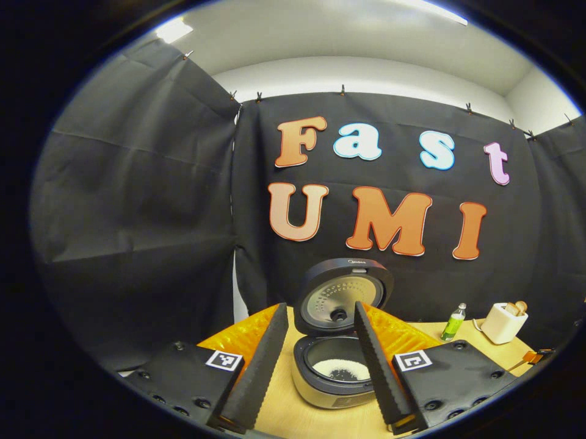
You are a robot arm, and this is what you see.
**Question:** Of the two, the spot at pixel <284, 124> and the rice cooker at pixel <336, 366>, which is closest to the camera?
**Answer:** The rice cooker at pixel <336, 366>.

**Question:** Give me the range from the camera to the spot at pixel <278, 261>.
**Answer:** ~107.9 cm.

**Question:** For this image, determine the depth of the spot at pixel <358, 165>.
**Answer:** ~87.2 cm.

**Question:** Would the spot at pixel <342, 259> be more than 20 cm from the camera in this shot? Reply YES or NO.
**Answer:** YES.

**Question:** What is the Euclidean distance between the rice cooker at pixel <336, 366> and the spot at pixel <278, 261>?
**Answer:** ~74.9 cm.

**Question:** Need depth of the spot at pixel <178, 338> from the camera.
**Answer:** ~64.7 cm.

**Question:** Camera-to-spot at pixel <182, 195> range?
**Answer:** ~77.6 cm.

